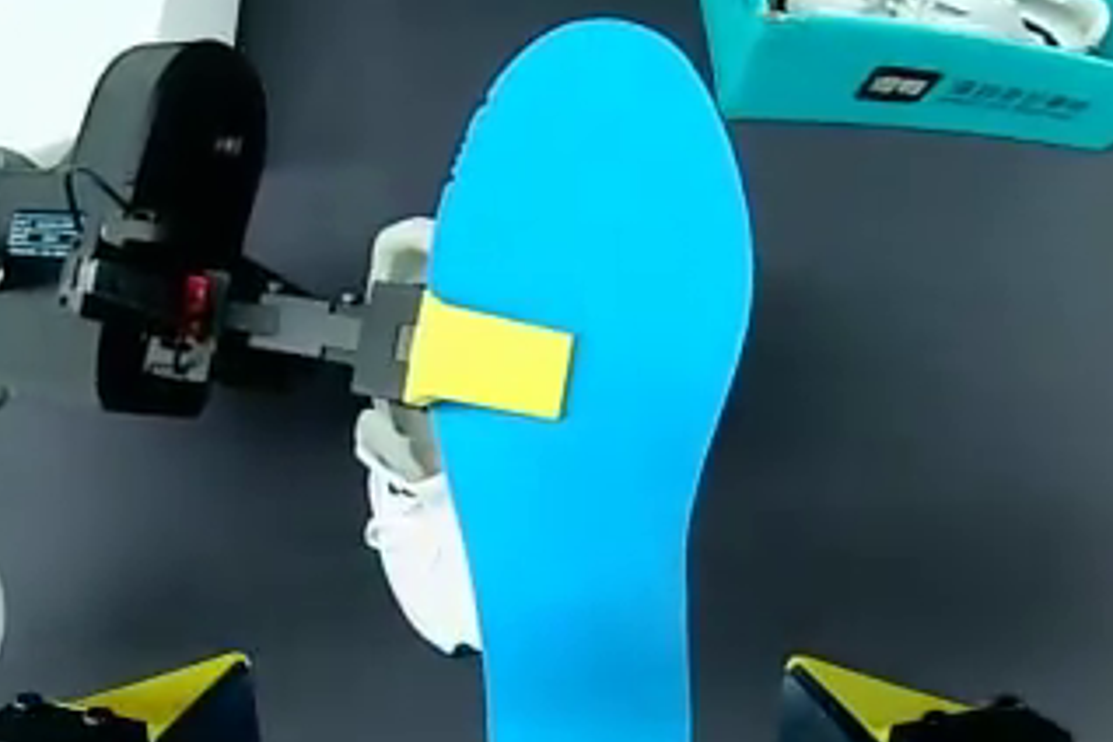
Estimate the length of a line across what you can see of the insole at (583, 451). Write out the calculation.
Real span ~ 6.9 cm
Edges: (442, 451), (708, 451)
Span in the image = 708 - 442 = 266 px
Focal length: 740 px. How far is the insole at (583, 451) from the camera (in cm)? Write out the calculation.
Distance from the camera = focal length * real span / span in the image = 740 * 6.9 / 266 = 19.2 cm
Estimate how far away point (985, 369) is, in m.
0.509
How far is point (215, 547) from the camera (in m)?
0.541
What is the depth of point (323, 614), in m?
0.532
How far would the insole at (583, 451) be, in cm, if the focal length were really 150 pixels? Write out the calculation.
Distance from the camera = focal length * real span / span in the image = 150 * 6.9 / 266 = 3.9 cm
